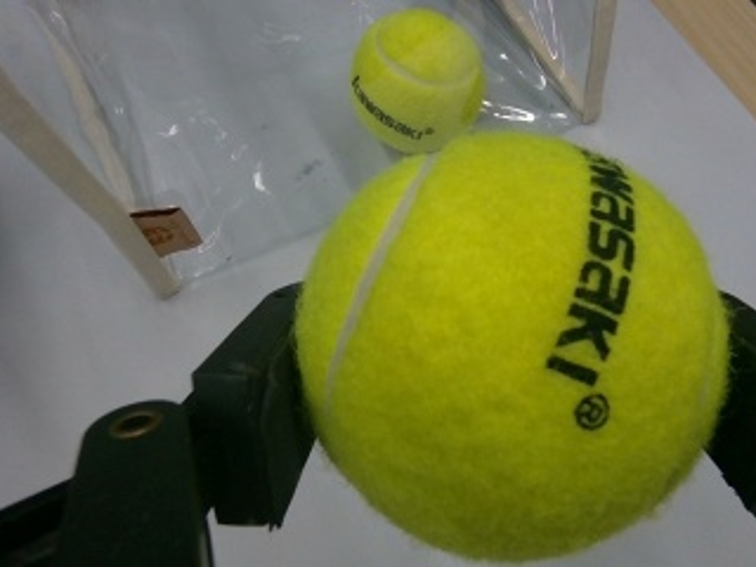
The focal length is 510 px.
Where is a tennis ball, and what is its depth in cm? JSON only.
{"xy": [513, 324], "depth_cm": 6.0}
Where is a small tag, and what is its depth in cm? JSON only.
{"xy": [166, 227], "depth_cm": 19.8}
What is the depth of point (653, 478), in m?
0.07
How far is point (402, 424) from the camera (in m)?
0.06
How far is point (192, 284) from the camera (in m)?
0.24
